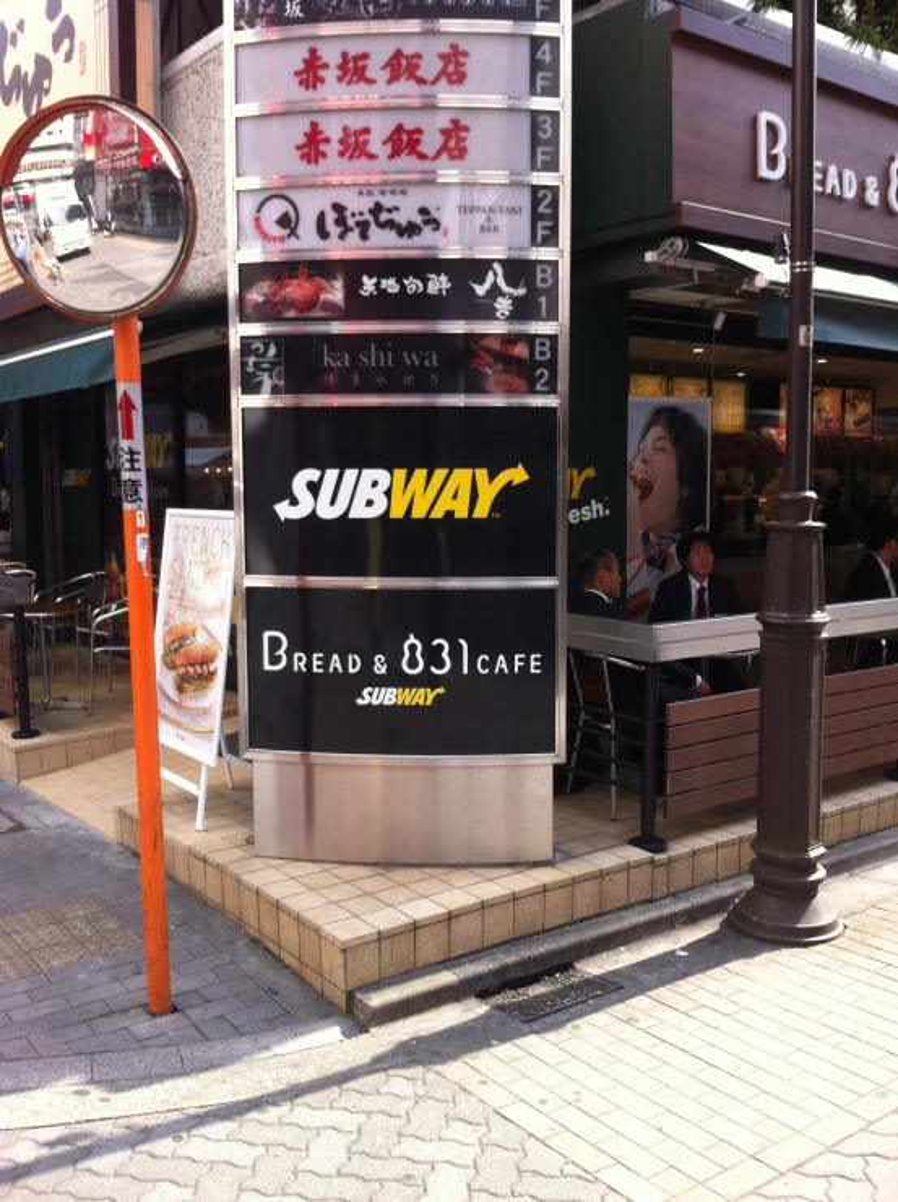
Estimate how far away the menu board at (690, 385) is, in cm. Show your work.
Edges: (670, 387), (709, 387)
Physical span ≈ 31.2 cm
Apparent span = 709 − 670 = 39 px
Focal length ≈ 1090 px
Depth = focal length × physical span / apparent span = 1090 × 31.2 / 39 = 872.0 cm
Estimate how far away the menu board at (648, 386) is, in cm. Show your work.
Edges: (629, 384), (668, 385)
Physical span ≈ 29.4 cm
Apparent span = √((668 − 629)² + (385 − 384)²) = 39 px
Depth = focal length × physical span / apparent span = 1090 × 29.4 / 39 = 821.7 cm
